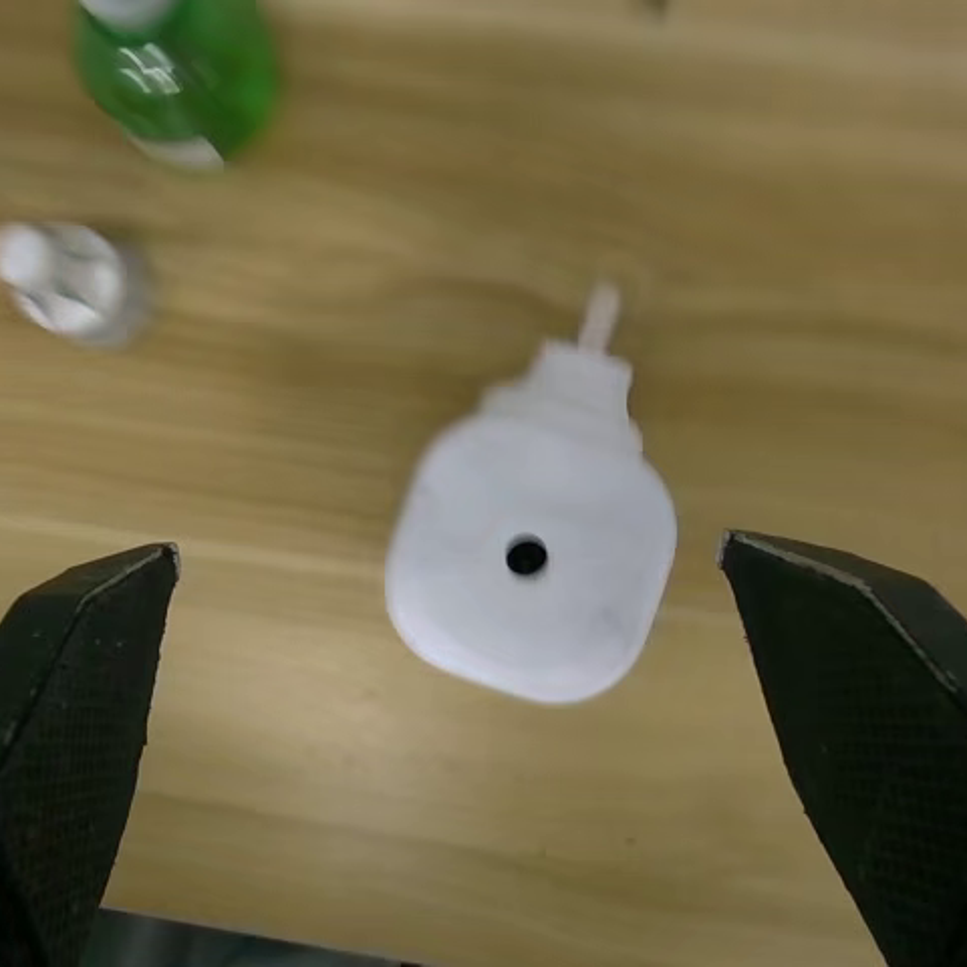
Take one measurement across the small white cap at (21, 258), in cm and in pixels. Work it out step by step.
Real size: about 1.3 cm
Opposite edges: (21, 224), (21, 289)
Size in pixels = 289 - 224 = 65 px
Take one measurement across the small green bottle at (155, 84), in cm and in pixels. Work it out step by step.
Real size: about 4.1 cm
Opposite edges: (85, 84), (277, 84)
Size in pixels = 277 - 85 = 192 px
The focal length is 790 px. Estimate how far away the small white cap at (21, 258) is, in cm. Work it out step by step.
Distance = focal length * real size / size in pixels = 790 * 1.3 / 65 = 15.8 cm
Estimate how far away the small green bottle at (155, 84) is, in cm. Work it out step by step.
Distance = focal length * real size / size in pixels = 790 * 4.1 / 192 = 16.9 cm
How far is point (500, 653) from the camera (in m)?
0.157
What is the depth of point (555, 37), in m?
0.190
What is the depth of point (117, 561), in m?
0.096
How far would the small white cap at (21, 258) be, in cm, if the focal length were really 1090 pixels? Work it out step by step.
Distance = focal length * real size / size in pixels = 1090 * 1.3 / 65 = 21.8 cm
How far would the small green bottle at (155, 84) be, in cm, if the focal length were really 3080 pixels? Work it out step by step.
Distance = focal length * real size / size in pixels = 3080 * 4.1 / 192 = 65.8 cm
